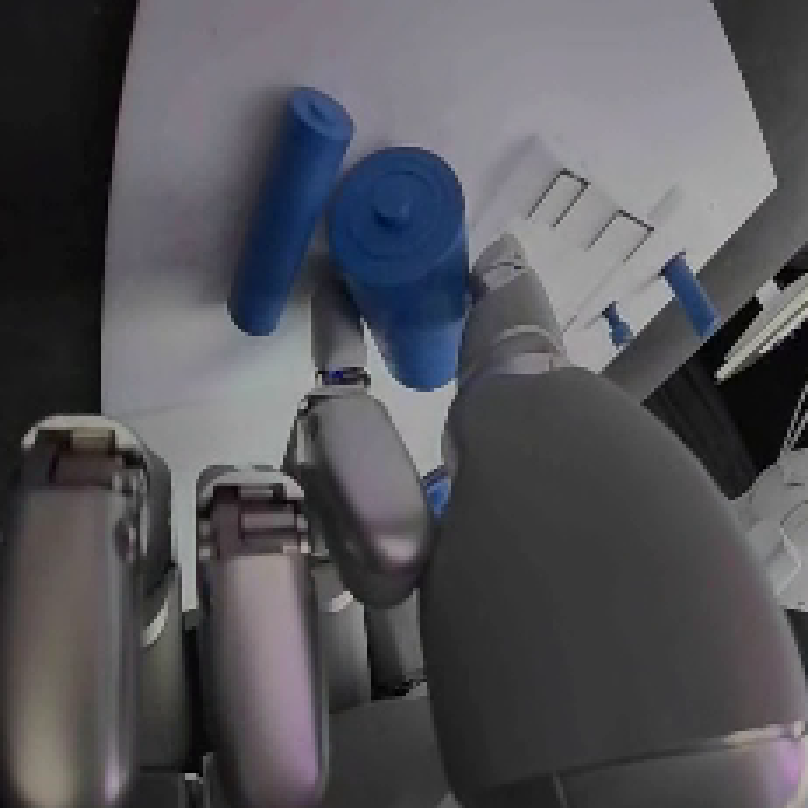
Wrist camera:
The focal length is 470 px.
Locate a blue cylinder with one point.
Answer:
(400, 243)
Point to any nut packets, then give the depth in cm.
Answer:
Not in the image.
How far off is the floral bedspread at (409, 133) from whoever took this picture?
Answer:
Not in view.
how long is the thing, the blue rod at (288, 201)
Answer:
4.7 centimeters.
